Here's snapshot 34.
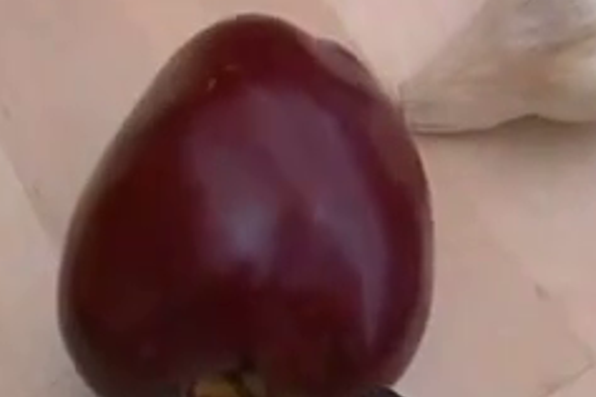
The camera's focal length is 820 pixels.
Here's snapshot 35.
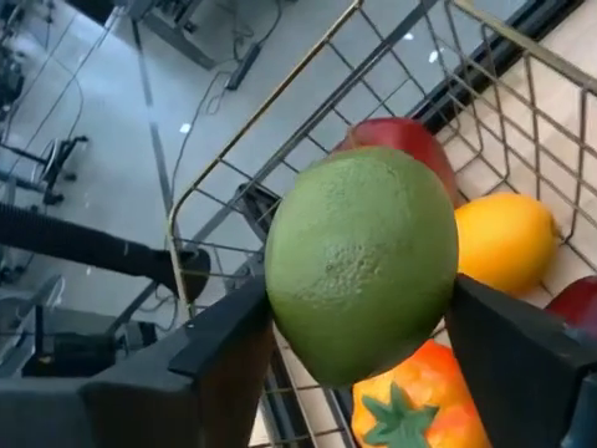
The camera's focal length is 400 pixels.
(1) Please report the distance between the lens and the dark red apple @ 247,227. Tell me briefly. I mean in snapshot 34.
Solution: The distance between the lens and the dark red apple @ 247,227 is 13.4 centimetres.
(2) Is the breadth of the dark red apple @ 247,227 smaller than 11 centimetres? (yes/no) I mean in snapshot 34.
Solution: yes
